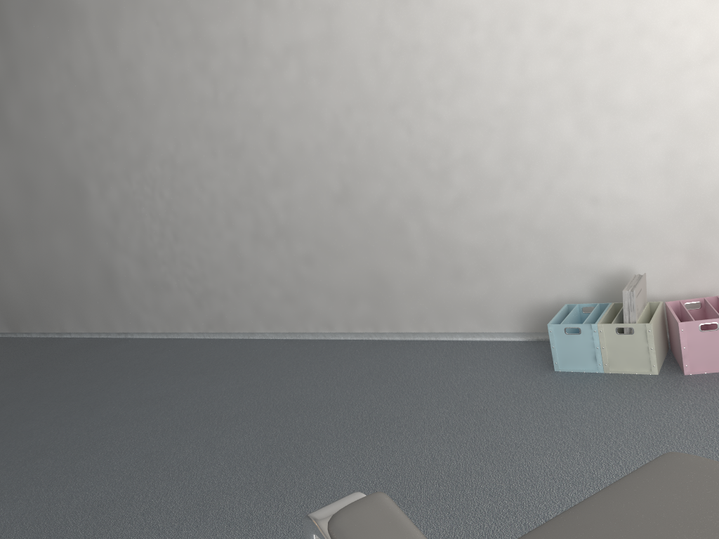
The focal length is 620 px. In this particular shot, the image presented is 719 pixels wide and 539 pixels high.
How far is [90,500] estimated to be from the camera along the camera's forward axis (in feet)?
7.20

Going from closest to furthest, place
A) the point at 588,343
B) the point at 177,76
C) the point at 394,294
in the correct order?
the point at 588,343 → the point at 394,294 → the point at 177,76

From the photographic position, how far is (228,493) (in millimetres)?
2041

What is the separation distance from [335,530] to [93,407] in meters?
3.17

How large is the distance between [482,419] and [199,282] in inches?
94.0

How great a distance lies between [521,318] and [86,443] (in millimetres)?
2003

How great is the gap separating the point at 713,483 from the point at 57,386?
3.76 m

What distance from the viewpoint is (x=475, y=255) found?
2.86 metres

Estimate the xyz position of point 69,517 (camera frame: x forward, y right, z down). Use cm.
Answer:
(211, -98, 84)

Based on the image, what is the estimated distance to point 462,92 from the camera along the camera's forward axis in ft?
8.77

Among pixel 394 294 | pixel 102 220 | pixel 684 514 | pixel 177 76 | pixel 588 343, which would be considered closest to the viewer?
pixel 684 514

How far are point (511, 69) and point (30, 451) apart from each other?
266 centimetres

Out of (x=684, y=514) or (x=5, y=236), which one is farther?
(x=5, y=236)

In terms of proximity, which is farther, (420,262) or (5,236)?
(5,236)

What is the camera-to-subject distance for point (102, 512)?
82.4 inches

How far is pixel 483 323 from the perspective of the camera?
2934mm

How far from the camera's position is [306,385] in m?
2.85

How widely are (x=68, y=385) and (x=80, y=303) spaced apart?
4.41 feet

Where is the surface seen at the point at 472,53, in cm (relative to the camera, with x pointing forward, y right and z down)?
(260, 47, -90)

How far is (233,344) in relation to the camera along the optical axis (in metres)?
3.80

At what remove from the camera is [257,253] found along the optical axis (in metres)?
3.64

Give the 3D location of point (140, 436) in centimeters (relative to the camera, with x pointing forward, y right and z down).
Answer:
(267, -94, 72)

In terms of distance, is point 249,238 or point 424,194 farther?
point 249,238
